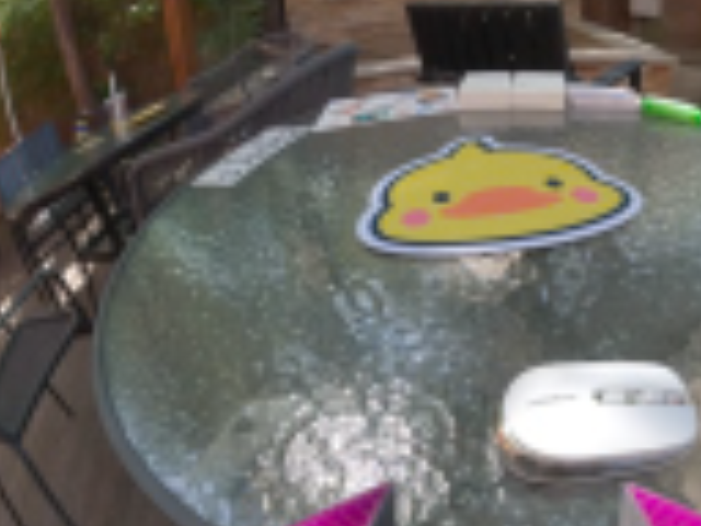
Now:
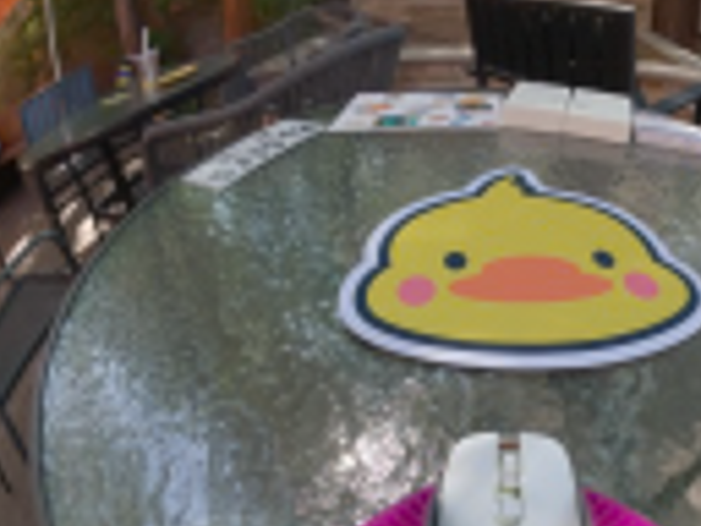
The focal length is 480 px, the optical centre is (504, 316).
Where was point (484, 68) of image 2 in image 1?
[430, 72]
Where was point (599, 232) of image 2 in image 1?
[548, 168]
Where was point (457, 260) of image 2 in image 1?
[442, 196]
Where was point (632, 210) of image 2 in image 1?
[573, 152]
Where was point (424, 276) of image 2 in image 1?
[419, 209]
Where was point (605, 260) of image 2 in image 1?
[554, 183]
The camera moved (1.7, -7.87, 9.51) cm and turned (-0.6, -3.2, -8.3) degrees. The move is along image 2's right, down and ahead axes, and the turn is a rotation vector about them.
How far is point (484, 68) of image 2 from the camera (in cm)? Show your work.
Match in image 1: (430, 72)
Lens distortion: too large to triangulate
Depth by eye ≈ 114.6 cm
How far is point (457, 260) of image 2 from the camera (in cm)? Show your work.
Match in image 1: (442, 196)
Lens distortion: small
Corrected for the turn = (442, 196) rotated by (0.6, 3.2, 8.3) degrees = (487, 185)
Parallax in y = 185 − 260 = -75 px
Pixels from centre = 185 − 316 = -131 px
Depth = (focal length × move down − pixels from centre × move ahead) / parallax = (480 × (-7.87) − (-131) × 9.51) / (-75) = (-3777.6 − (-1245.81)) / (-75) = -2531.79 / (-75) = 33.8 cm
